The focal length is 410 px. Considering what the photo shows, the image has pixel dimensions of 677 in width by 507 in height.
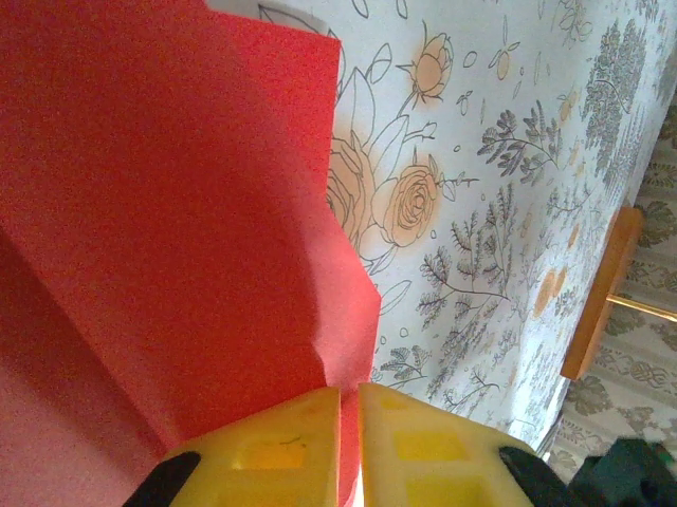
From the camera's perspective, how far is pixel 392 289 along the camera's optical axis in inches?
5.31

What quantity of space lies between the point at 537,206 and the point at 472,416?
5.29 inches

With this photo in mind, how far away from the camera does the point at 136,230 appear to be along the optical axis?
0.060 metres

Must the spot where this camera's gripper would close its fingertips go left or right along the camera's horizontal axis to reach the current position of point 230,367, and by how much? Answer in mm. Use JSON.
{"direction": "left", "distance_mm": 23}

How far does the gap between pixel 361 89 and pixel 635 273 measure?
67.3cm

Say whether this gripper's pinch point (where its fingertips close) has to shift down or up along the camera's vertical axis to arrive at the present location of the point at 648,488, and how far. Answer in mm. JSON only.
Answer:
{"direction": "down", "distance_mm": 38}

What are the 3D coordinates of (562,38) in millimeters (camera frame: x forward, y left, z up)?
(181, -98, 96)

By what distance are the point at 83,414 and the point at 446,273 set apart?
0.425ft

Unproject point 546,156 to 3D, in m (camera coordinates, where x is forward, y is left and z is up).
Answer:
(0.212, -0.106, 0.051)

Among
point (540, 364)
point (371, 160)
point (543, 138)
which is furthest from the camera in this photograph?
point (540, 364)

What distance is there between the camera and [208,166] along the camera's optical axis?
64 millimetres

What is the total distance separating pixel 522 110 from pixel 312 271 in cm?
13.3

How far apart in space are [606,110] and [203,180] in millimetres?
310

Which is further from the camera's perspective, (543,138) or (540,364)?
(540,364)

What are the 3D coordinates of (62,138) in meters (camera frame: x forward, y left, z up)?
(0.051, 0.035, 0.014)

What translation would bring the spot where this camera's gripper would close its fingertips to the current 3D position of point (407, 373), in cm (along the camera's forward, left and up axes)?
(7.0, -2.4, -1.3)

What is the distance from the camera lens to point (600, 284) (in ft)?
1.570

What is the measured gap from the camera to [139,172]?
58 mm

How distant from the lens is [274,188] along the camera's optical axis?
0.074 m

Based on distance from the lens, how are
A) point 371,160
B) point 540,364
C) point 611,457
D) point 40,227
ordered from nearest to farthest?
point 40,227
point 371,160
point 611,457
point 540,364

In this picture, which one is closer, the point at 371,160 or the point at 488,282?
the point at 371,160

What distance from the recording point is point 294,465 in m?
0.068

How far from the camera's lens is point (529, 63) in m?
0.163

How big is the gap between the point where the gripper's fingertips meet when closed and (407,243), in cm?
5.8

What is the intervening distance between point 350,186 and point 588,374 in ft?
2.327

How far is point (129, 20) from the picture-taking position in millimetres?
52

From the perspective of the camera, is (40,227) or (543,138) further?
(543,138)
